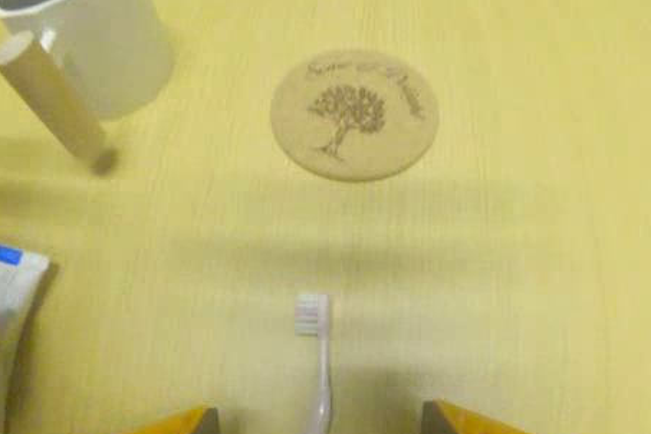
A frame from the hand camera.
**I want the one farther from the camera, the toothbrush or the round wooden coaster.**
The round wooden coaster

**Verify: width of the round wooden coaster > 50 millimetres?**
Yep

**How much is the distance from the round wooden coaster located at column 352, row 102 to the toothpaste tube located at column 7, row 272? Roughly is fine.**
220 millimetres

